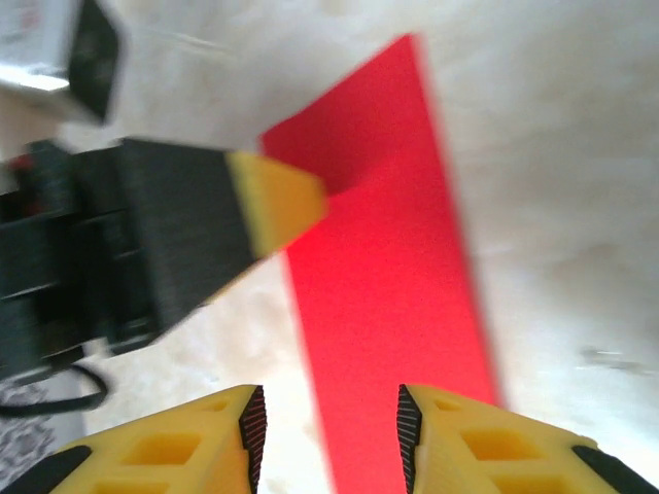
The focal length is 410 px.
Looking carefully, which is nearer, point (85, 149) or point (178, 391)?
point (178, 391)

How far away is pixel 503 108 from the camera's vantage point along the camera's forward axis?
0.119m

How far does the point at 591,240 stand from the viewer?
10.6 cm

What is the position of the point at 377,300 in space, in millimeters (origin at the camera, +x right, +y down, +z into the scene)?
(19, 19, 162)

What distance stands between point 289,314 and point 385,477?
8.5 cm

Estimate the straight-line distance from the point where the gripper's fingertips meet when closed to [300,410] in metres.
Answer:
0.124

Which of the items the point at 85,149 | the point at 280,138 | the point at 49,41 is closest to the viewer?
the point at 49,41

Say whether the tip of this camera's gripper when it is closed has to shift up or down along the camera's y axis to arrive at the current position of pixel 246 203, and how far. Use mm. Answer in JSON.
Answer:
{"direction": "up", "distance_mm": 50}

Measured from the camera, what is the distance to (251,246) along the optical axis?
4.94 inches

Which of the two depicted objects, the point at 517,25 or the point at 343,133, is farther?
the point at 343,133

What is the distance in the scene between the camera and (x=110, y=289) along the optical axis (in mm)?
123

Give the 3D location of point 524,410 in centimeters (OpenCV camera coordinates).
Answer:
(6.0, 4.9, 12.4)

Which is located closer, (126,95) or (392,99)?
(392,99)

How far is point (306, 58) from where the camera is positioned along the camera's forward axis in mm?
177

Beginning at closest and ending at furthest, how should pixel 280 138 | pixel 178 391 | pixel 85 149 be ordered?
1. pixel 280 138
2. pixel 178 391
3. pixel 85 149

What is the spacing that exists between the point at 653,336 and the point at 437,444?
71 mm

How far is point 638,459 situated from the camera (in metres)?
0.104

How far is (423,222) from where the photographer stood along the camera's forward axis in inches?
5.63

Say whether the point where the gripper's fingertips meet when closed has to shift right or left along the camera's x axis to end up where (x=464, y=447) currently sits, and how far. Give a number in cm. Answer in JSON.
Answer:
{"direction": "right", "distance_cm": 2.1}

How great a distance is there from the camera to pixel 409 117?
143mm

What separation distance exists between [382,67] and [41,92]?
118 millimetres

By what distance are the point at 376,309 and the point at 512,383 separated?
5.6cm

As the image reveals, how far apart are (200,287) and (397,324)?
0.076 meters

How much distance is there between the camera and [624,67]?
0.098 meters

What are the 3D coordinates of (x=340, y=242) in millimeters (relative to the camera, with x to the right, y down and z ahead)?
(5, -4, 174)

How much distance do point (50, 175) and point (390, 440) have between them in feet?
0.504

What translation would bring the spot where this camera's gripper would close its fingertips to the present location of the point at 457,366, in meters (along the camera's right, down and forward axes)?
(0.043, 0.004, 0.046)
